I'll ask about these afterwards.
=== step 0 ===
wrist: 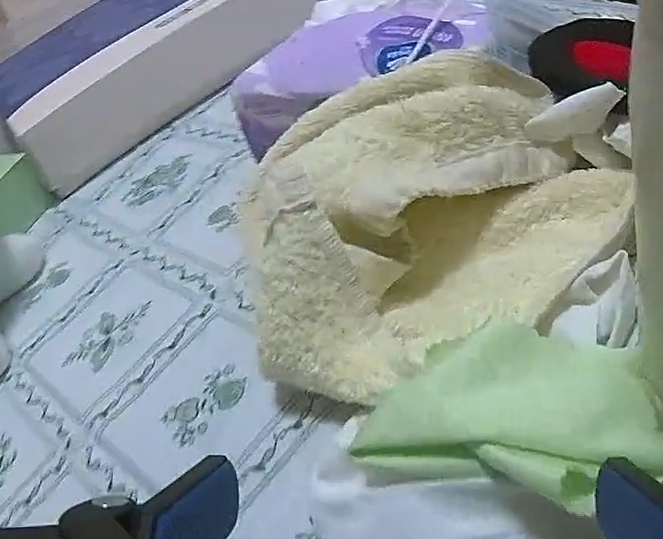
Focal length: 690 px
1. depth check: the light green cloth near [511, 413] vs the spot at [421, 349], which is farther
The spot at [421, 349]
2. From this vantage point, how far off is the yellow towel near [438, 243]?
26.4 centimeters
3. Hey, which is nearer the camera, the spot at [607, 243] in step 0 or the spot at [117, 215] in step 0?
The spot at [607, 243] in step 0
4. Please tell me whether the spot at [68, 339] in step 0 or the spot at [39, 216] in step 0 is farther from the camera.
The spot at [39, 216] in step 0
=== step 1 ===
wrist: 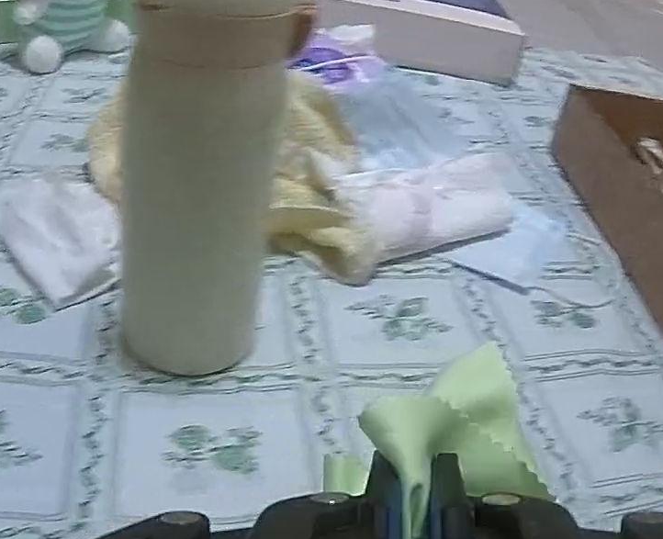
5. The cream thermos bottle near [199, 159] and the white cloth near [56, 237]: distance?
13.4 centimeters
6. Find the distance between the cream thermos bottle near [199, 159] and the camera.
24.8 centimeters
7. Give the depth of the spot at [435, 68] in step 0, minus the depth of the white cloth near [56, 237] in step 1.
-6.9 centimeters
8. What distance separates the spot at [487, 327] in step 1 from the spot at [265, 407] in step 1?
13.5 centimeters
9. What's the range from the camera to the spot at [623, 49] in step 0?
29.1 centimeters
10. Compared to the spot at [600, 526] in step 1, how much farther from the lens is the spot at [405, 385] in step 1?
5.9 centimeters
